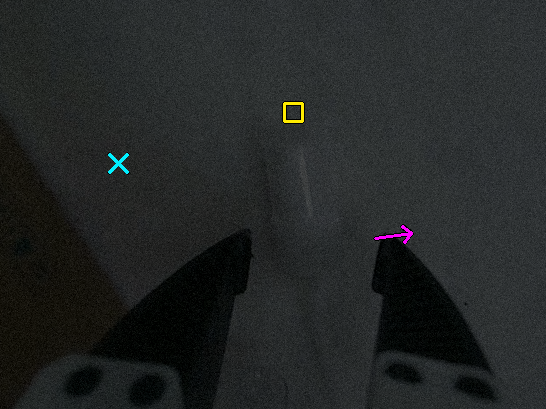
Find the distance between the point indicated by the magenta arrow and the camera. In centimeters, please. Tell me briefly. Depth: 13.5 centimetres.
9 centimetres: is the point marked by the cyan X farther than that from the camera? yes
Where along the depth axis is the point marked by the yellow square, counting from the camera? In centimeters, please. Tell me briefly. That's 12.5 centimetres.
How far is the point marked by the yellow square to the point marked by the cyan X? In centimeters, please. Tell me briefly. roughly 6.3 centimetres
